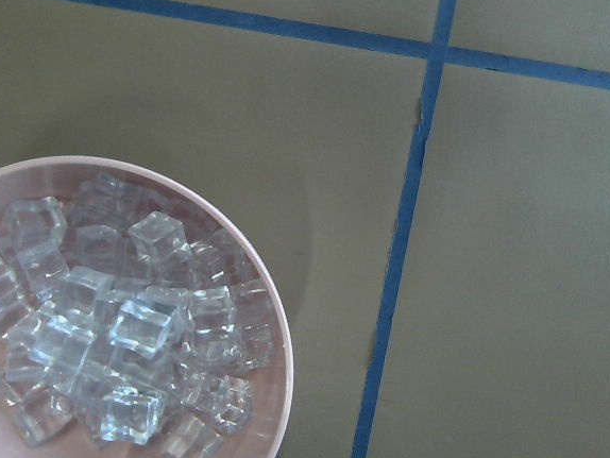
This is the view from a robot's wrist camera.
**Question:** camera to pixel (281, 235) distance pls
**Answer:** 0.321 meters

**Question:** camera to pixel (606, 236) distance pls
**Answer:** 0.311 meters

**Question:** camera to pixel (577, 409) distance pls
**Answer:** 0.325 meters

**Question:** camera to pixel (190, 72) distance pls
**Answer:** 0.312 meters

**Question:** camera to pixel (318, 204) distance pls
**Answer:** 0.318 meters

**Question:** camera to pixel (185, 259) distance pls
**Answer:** 0.264 meters

